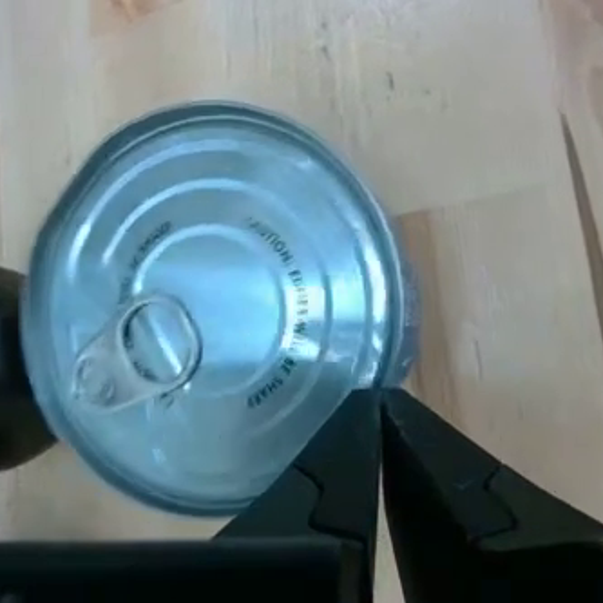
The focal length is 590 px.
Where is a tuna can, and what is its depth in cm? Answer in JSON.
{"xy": [221, 292], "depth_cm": 12.2}
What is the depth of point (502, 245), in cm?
13.3
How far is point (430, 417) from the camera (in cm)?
9.3
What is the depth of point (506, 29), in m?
0.14
